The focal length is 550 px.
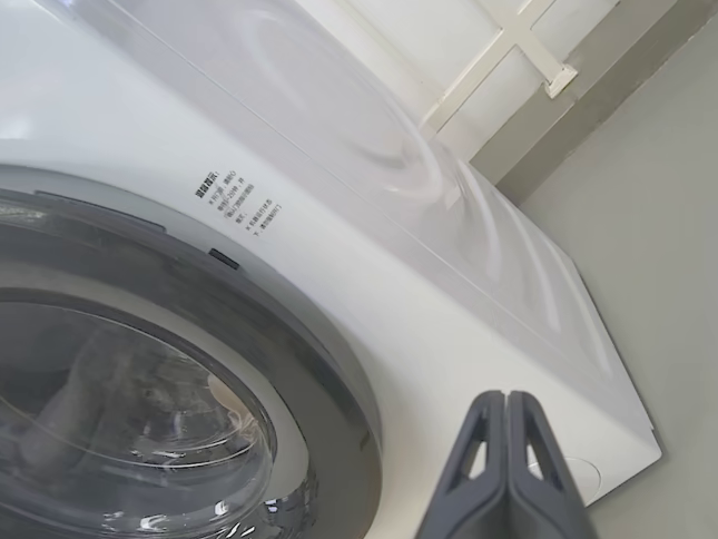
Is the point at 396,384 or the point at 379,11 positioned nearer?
the point at 396,384

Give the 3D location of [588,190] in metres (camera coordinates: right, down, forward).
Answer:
(0.406, -0.143, 0.926)

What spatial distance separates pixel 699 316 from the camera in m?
0.553

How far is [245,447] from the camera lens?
0.502 metres

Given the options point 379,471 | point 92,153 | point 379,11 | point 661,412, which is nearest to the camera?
point 92,153

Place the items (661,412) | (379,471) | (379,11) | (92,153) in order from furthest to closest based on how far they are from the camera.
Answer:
(379,11) > (661,412) > (379,471) > (92,153)

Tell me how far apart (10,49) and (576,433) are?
469 millimetres

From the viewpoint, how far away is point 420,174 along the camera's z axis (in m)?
0.539

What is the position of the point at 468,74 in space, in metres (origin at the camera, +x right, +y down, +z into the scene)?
(0.209, -0.372, 1.052)

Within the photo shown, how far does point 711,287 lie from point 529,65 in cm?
69.0

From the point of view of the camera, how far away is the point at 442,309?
1.301 feet

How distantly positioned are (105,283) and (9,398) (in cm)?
19.7

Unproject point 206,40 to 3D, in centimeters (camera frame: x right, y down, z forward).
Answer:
(-10.0, -15.5, 41.7)

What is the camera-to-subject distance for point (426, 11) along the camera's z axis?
1.046m

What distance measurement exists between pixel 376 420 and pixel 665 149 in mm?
677

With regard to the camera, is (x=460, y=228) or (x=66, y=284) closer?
(x=66, y=284)

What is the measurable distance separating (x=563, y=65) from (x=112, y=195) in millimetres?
920

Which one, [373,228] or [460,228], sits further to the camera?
[460,228]

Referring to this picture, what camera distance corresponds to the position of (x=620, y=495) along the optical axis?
506 millimetres

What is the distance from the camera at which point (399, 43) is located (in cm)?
107.8

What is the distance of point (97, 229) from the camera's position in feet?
1.118

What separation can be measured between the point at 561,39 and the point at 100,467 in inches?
42.53

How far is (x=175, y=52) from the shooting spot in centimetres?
37.3
